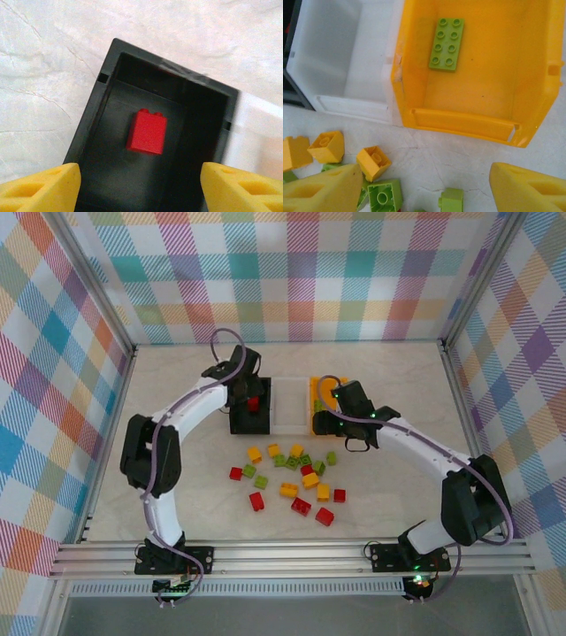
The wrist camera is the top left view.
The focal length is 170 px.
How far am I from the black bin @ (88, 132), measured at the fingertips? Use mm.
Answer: 55
